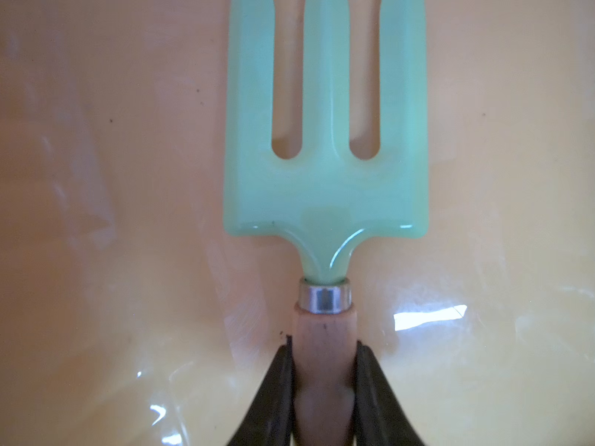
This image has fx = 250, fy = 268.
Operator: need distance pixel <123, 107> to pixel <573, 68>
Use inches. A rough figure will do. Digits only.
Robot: 7
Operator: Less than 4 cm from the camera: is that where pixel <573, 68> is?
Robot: no
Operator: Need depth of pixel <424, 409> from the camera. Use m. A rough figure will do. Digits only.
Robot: 0.10
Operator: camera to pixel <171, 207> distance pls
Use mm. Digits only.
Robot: 109
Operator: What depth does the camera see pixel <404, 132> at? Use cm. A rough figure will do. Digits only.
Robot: 8
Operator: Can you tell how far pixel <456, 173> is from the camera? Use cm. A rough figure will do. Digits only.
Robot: 9
